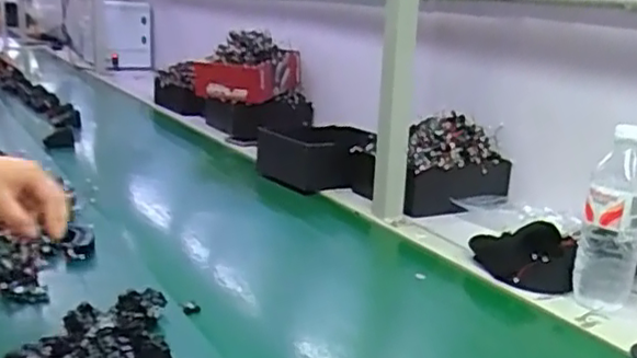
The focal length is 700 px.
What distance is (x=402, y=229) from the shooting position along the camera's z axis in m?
1.147

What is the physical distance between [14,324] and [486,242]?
2.028 feet

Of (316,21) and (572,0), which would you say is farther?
(316,21)

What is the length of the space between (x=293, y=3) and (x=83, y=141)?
713 millimetres

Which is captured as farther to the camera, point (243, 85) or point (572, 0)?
point (243, 85)

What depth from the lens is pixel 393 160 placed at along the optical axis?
1157 millimetres

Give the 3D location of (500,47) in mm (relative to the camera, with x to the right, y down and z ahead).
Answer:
(341, -247, 1313)

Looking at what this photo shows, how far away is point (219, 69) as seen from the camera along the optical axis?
1.768 meters

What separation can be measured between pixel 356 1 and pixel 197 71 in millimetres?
506

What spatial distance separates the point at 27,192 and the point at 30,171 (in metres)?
0.033

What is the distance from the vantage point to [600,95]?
1.211m

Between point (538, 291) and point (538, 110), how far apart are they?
49.3cm

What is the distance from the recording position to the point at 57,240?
0.893 metres

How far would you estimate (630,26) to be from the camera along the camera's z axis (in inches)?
43.78

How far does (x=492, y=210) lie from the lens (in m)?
1.272

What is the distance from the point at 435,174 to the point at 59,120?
3.460 ft

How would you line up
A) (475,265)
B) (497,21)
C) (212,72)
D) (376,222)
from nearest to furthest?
1. (475,265)
2. (376,222)
3. (497,21)
4. (212,72)

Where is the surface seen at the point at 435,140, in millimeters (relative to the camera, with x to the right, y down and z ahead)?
(211, -69, 1261)

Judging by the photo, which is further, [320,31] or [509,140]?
[320,31]

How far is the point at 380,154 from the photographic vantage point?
1.191m

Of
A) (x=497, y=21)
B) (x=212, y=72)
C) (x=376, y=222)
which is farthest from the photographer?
(x=212, y=72)

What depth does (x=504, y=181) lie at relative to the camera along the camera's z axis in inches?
51.22

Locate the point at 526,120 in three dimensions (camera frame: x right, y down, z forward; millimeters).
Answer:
(393, -110, 1318)
